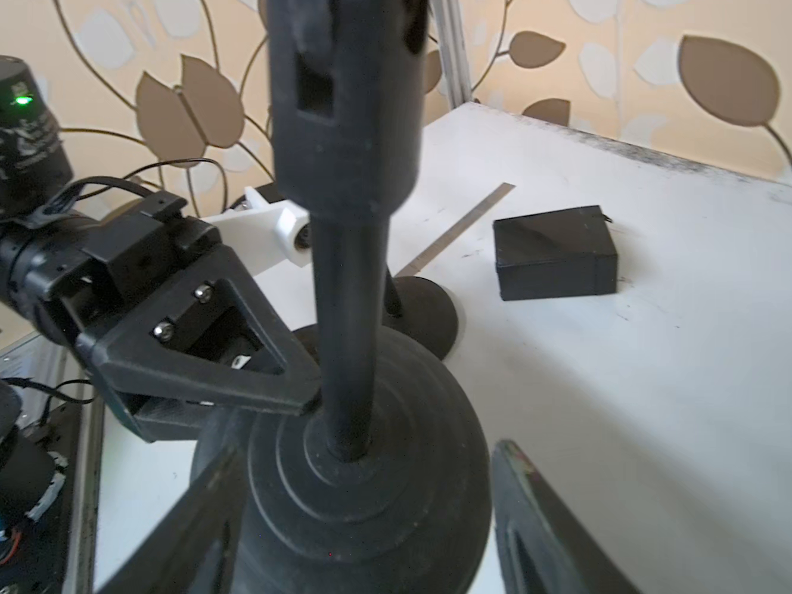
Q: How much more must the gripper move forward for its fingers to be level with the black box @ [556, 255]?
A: 256 millimetres or so.
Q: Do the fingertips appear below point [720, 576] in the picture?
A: No.
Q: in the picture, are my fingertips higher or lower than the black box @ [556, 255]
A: In the picture, the fingertips appear lower than the black box @ [556, 255].
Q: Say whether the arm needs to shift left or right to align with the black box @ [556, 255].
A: Right, no doubt.
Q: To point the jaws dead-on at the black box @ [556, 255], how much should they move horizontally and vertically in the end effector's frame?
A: Shift 173 millimetres to the right and 85 millimetres down.
